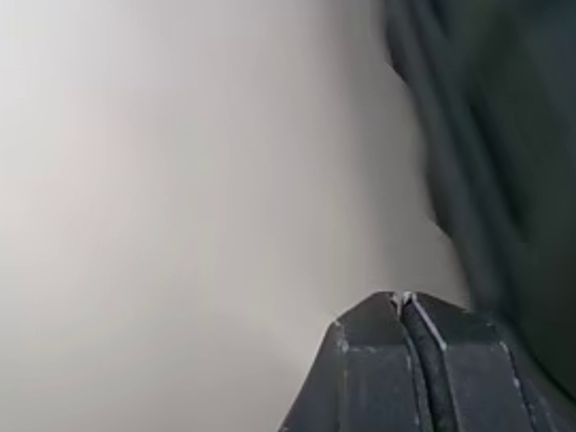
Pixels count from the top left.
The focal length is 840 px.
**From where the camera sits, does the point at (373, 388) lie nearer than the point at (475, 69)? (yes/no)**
Yes.

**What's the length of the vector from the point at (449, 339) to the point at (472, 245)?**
The distance is about 1.7 inches.

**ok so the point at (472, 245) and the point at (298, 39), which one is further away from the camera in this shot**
The point at (298, 39) is further away.

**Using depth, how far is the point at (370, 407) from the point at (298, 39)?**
roughly 5.7 inches

